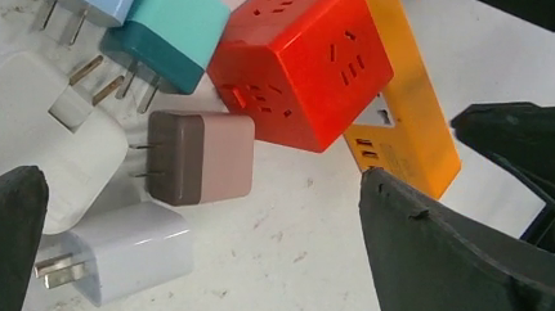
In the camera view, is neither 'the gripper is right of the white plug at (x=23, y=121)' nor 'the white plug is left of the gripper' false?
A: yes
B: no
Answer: A
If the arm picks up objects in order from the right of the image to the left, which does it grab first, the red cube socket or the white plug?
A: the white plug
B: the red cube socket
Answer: B
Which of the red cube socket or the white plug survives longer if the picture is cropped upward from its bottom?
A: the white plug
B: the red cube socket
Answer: B
